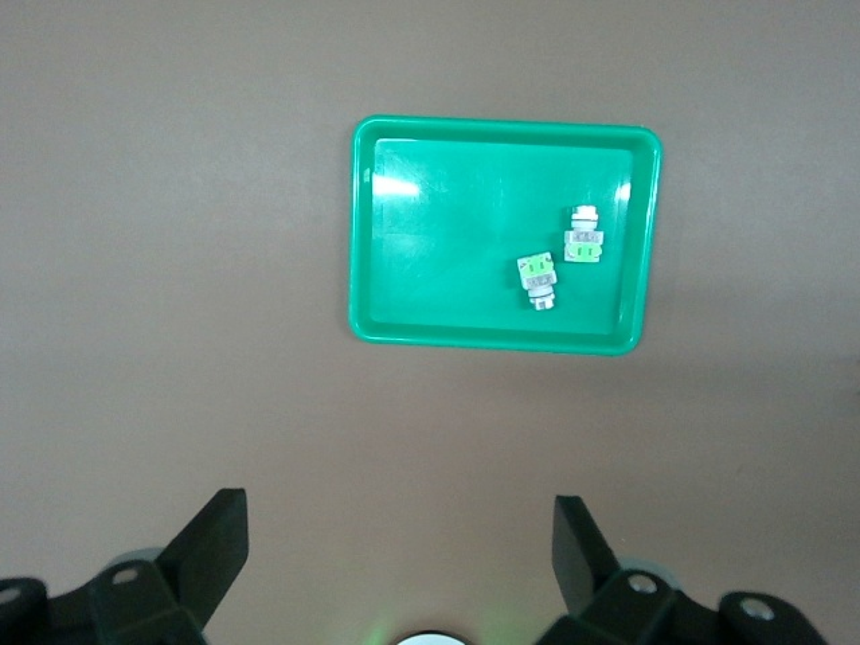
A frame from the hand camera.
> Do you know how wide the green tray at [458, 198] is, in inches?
Looks like 13.1in.
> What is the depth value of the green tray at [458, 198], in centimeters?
It's about 59.8cm away.
